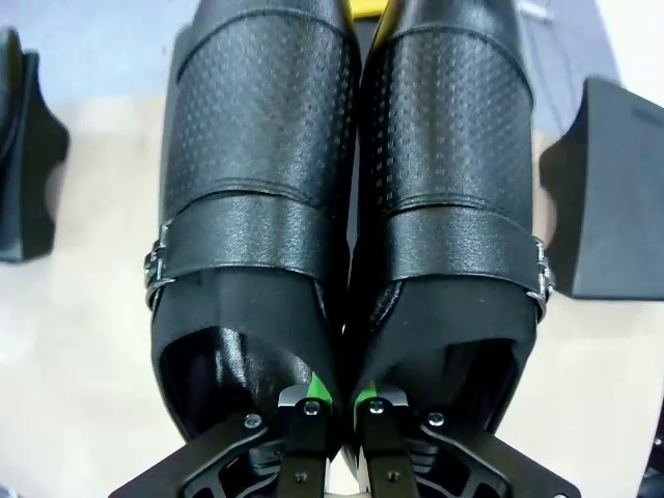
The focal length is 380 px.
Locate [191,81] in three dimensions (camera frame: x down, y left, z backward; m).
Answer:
(-0.059, 0.048, -0.111)

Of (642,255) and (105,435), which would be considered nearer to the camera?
(642,255)

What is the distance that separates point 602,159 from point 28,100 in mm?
630

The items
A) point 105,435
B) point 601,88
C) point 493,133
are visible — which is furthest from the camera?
point 105,435

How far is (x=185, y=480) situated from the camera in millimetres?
72

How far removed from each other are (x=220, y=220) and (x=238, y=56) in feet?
0.176

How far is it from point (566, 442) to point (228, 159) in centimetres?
51.2

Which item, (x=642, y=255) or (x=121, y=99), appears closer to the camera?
(x=642, y=255)

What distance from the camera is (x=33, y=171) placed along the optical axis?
1.094ft

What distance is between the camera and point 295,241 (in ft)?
0.328

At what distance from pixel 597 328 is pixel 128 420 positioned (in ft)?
1.941

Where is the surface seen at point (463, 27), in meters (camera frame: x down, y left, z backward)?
(-0.079, -0.045, -0.107)

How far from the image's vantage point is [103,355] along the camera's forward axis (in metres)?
0.376

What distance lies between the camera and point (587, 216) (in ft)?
1.061

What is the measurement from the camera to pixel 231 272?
0.096 m

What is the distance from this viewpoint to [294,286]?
0.324 feet

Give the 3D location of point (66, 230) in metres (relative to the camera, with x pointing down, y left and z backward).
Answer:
(-0.032, 0.332, -0.385)

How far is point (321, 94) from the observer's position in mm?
111

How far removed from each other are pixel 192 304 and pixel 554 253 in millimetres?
407

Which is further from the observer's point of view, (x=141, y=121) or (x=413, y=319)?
(x=141, y=121)

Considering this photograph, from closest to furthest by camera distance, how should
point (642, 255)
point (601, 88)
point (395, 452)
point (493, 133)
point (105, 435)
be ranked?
1. point (395, 452)
2. point (493, 133)
3. point (601, 88)
4. point (642, 255)
5. point (105, 435)

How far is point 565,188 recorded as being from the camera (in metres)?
0.357

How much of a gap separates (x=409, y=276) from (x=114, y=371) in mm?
411
